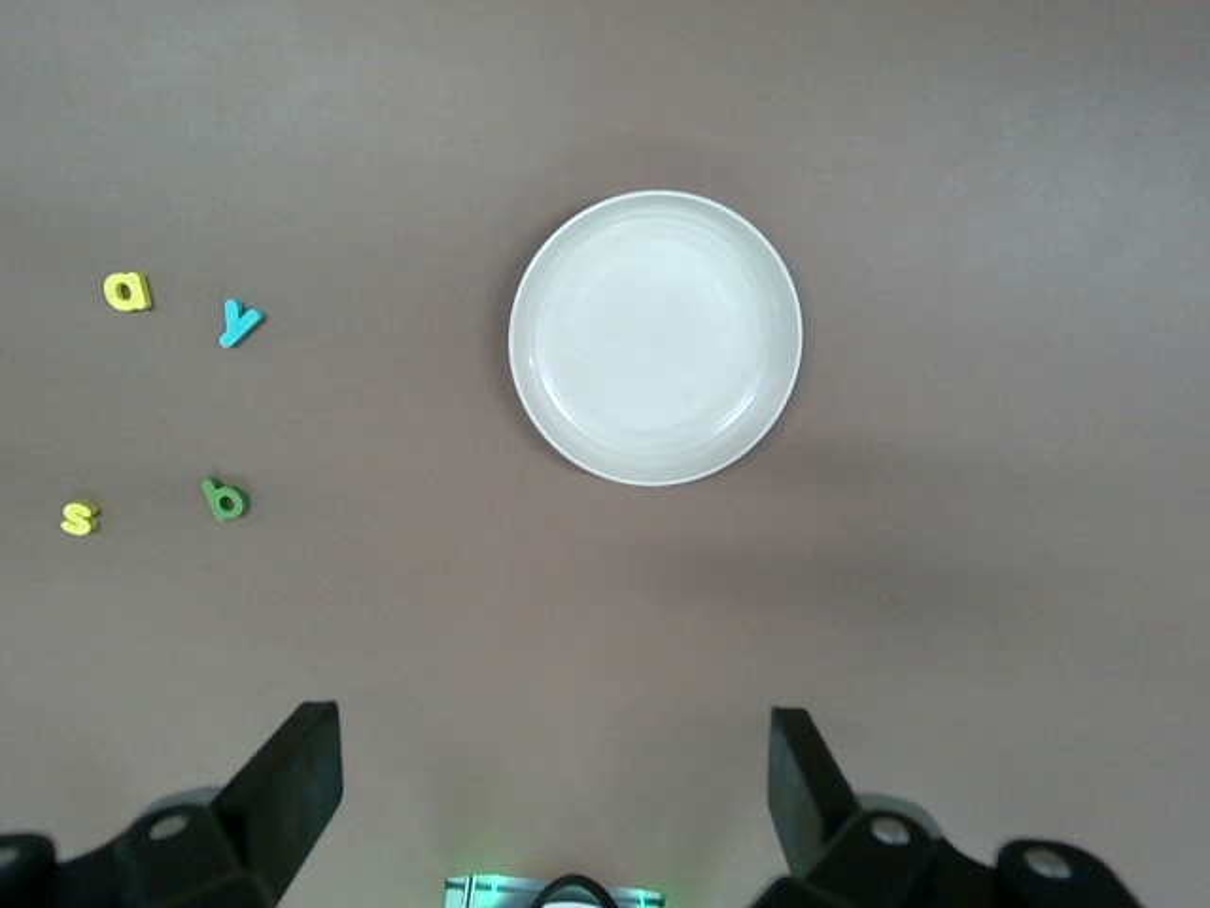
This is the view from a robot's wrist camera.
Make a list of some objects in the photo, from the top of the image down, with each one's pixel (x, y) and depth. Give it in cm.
1. yellow letter a: [129, 292], 49.4 cm
2. white plate: [655, 337], 51.0 cm
3. green letter b: [225, 502], 53.8 cm

